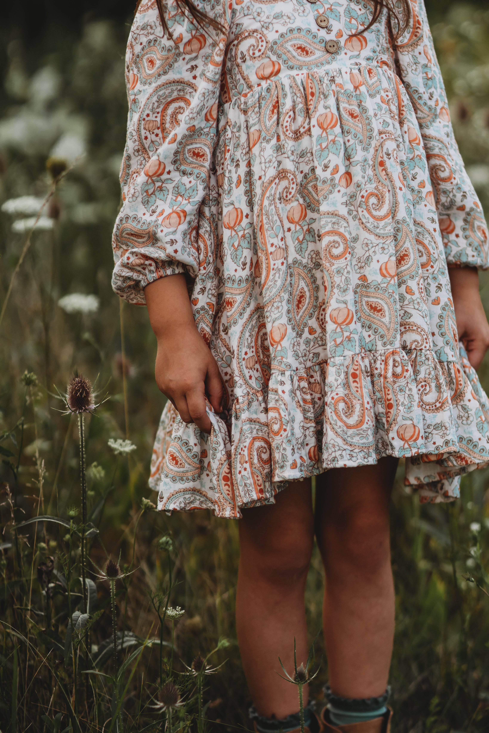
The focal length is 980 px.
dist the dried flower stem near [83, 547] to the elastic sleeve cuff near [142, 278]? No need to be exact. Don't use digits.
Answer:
twenty-seven centimetres
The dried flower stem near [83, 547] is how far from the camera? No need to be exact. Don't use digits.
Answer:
ninety-one centimetres
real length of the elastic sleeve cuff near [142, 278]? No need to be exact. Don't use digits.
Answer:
eight centimetres
